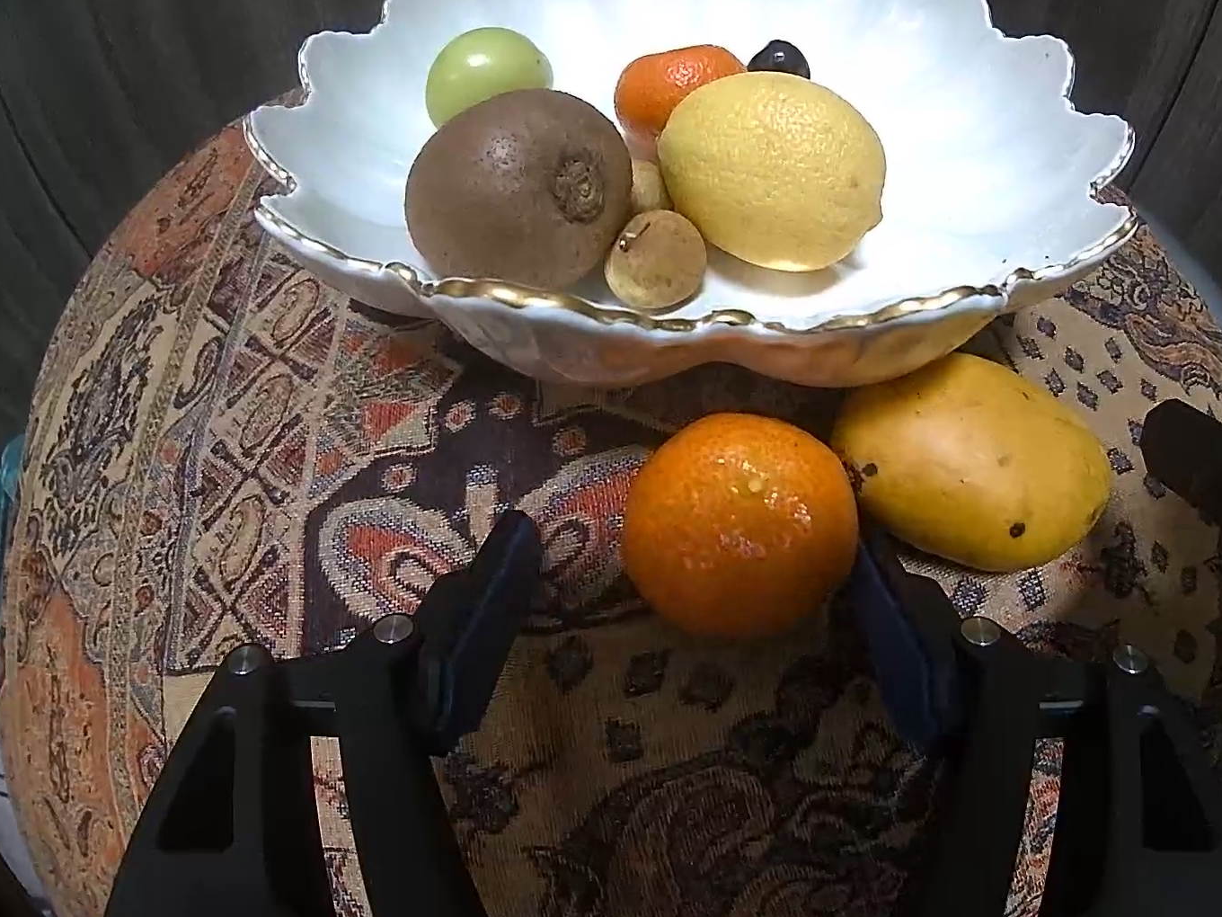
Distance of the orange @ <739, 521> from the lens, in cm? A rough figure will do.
about 9 centimeters
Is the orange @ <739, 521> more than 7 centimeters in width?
no
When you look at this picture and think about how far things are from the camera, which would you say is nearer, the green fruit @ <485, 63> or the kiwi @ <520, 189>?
the kiwi
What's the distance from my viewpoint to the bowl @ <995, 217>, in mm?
about 152 millimeters
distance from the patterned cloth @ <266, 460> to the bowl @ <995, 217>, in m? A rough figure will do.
about 0.23 meters
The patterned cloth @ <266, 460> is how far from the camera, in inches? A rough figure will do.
about 5 inches
